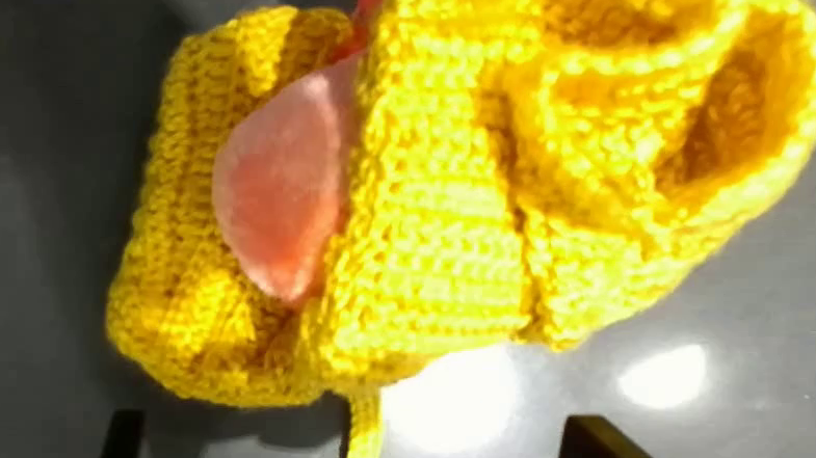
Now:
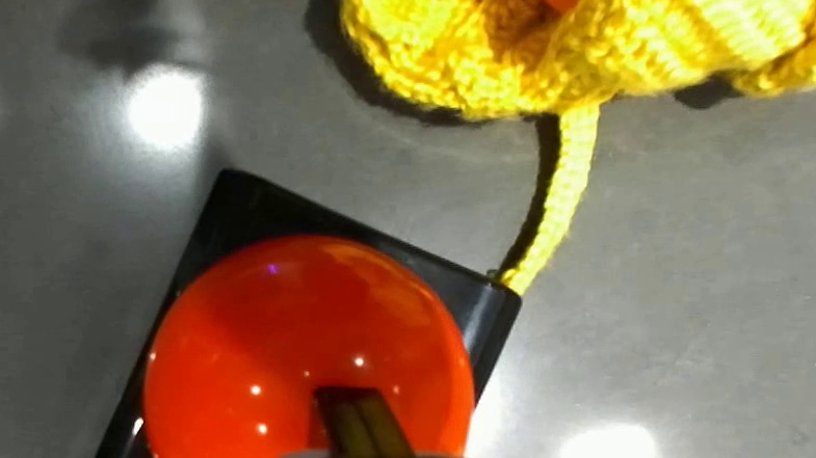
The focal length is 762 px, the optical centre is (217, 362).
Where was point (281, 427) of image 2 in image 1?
out of view
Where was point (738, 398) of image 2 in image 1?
out of view
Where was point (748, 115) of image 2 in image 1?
hidden
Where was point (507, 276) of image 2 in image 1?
out of view
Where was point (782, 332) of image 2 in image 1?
out of view
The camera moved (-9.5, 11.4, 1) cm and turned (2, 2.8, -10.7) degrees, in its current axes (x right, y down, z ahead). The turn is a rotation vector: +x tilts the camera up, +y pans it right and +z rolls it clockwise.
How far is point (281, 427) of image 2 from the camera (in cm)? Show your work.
In image 1: out of view, so can't triangulate
Depth ≈ 18.1 cm
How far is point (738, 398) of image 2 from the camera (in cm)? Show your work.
In image 1: out of view, so can't triangulate
Depth ≈ 29.2 cm
